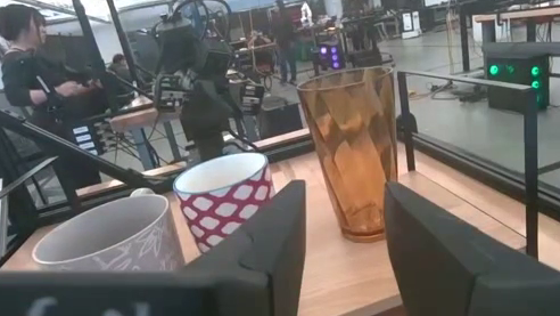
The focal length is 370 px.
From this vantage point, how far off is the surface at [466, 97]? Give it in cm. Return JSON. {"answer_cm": 384.3}
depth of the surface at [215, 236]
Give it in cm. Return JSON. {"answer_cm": 30.8}
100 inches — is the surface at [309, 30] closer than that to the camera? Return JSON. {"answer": false}
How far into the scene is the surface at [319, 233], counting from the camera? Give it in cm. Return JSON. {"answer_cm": 40.9}
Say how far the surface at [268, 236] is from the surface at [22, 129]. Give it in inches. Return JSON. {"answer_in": 29.7}
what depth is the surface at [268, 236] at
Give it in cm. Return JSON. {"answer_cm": 7.5}
